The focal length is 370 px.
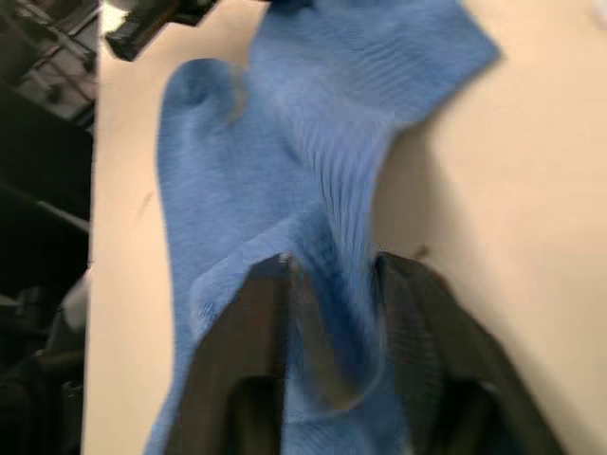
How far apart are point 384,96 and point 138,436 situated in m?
0.167

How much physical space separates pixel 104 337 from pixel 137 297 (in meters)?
0.026

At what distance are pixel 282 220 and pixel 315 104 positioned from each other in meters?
0.044

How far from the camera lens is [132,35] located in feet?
0.551

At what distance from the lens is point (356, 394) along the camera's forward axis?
0.099 metres

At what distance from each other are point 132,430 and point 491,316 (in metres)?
0.146

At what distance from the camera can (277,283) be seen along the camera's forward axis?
0.258 ft

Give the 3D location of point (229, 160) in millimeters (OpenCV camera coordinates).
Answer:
(-37, -32, 181)

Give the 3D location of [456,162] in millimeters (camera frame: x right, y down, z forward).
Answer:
(54, -22, 130)

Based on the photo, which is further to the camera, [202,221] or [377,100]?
[202,221]

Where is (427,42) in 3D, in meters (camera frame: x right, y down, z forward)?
(0.049, -0.074, 0.147)

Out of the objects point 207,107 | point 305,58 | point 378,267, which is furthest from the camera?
point 207,107

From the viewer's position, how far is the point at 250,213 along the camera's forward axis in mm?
161

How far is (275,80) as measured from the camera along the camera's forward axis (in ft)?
0.506

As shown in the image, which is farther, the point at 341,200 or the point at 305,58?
the point at 305,58

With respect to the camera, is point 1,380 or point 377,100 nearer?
point 377,100

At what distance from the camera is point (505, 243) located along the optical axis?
0.114 meters

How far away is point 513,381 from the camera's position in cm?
6.1

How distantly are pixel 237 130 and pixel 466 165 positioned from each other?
0.112 meters

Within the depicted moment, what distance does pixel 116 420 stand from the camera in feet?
0.519

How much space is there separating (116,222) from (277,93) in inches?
5.04

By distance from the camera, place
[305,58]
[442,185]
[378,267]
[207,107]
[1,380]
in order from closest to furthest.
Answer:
[378,267], [442,185], [305,58], [207,107], [1,380]

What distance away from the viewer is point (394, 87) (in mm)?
143
